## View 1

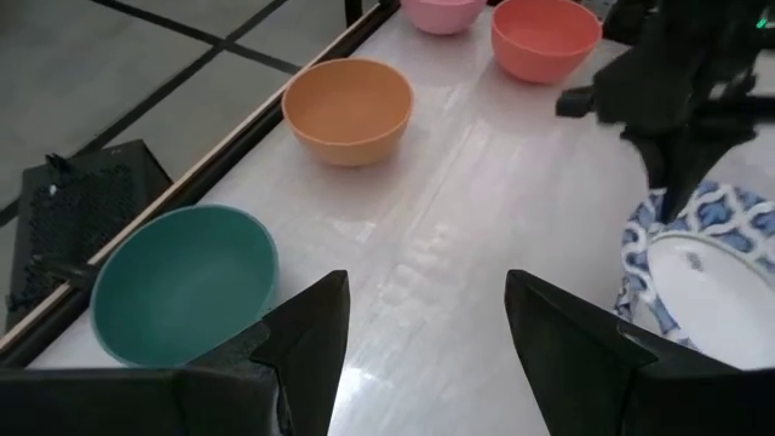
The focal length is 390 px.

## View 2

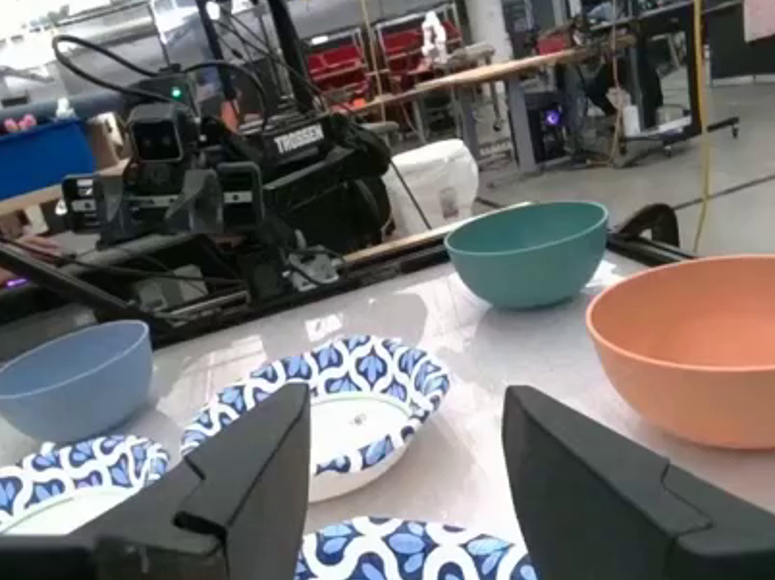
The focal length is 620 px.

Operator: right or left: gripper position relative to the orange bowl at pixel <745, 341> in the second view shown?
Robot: Left.
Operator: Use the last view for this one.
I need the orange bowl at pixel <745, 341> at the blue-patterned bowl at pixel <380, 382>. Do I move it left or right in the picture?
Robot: Left.
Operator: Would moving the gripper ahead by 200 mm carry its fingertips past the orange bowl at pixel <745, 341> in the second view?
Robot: No.
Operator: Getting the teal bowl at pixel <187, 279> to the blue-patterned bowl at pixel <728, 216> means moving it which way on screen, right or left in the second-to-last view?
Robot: Right.
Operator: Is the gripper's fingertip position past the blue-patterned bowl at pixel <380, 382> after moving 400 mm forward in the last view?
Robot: Yes.
